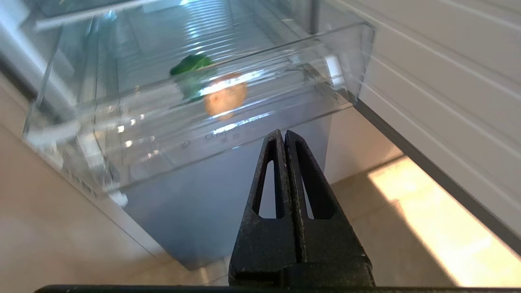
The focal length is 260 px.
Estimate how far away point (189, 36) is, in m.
0.651
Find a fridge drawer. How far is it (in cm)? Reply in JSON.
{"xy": [132, 117], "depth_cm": 34.4}
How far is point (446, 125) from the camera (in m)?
0.368
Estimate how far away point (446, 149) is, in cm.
38.5
